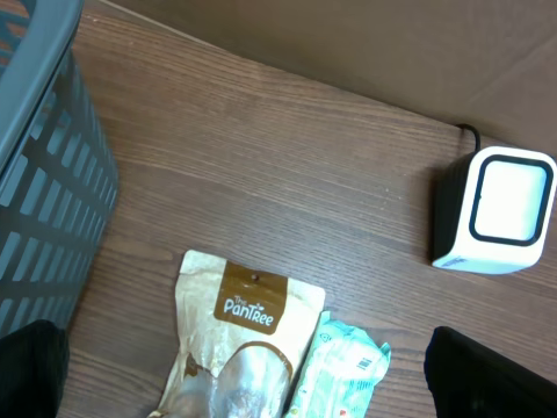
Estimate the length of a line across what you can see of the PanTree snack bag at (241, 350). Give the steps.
Physical size: about 12.2 cm
Edges: (179, 335), (298, 365)
Size in the image = sqrt((298 - 179)^2 + (365 - 335)^2) = 123 px
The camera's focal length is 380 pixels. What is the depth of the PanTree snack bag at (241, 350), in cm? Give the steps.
Depth = focal length * physical size / size in the image = 380 * 12.2 / 123 = 37.7 cm
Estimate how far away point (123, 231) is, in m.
0.409
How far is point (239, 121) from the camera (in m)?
0.445
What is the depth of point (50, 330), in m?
0.092
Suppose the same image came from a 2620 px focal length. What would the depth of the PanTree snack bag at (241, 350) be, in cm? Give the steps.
Depth = focal length * physical size / size in the image = 2620 * 12.2 / 123 = 259.9 cm
